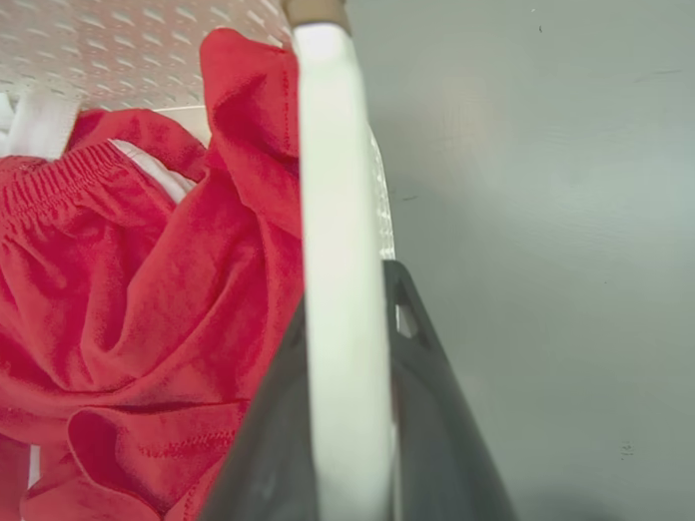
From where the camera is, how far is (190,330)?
158 mm

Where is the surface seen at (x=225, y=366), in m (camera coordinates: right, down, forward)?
(-0.039, 0.034, 0.161)

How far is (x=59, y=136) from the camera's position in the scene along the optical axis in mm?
195

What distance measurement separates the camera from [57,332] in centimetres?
16.3

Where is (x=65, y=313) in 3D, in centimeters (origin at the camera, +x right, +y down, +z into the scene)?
(-9.1, 1.7, 16.6)

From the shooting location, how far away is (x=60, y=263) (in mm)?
169

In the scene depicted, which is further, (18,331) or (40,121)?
(40,121)

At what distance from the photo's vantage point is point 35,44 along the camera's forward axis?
184 millimetres

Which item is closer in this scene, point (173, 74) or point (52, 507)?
point (52, 507)

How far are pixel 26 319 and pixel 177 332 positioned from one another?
0.049m

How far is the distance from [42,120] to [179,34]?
0.218 feet

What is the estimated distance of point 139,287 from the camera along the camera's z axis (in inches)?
6.08

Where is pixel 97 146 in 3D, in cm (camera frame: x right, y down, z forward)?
(-8.6, -4.0, 17.7)

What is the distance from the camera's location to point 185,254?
158mm

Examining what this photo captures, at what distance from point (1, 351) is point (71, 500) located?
0.054 metres

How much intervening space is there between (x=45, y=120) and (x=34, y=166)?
0.029 m

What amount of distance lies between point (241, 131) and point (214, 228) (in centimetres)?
3.3

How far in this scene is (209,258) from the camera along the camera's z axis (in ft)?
0.525

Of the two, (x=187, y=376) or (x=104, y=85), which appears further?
(x=104, y=85)

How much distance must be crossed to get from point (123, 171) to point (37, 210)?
3.1 cm

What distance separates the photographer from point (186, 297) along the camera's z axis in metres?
0.158
